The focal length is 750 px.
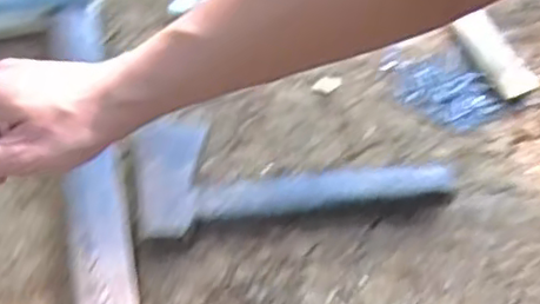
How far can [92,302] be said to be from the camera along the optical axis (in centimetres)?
54.9

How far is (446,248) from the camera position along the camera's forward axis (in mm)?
614

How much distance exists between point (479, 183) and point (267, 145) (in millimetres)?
182

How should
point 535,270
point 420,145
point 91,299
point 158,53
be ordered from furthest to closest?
point 420,145
point 535,270
point 91,299
point 158,53

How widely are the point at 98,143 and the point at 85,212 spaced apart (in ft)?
0.561

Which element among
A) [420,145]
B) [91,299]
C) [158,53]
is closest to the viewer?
[158,53]

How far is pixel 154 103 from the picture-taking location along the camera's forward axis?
427 millimetres

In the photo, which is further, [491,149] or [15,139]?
[491,149]

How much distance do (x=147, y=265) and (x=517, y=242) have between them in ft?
0.981

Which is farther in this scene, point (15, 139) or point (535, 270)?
point (535, 270)

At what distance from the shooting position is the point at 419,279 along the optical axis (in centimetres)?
59.8

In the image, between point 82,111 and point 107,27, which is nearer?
point 82,111

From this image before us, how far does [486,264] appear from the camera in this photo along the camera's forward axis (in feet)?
1.989

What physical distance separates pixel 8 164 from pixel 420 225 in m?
0.342

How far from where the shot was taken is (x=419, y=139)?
26.50 inches

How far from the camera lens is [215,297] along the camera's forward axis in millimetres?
583

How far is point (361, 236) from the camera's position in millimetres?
619

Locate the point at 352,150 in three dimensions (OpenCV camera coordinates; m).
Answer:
(0.072, -0.001, 0.666)

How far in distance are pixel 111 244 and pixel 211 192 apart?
0.093 m

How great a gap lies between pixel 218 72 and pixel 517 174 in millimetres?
350

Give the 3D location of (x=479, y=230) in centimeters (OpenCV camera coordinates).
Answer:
(16.9, 6.4, 62.4)

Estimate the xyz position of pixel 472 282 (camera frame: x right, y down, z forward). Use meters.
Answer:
(0.157, 0.102, 0.599)

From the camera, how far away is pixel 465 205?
635mm
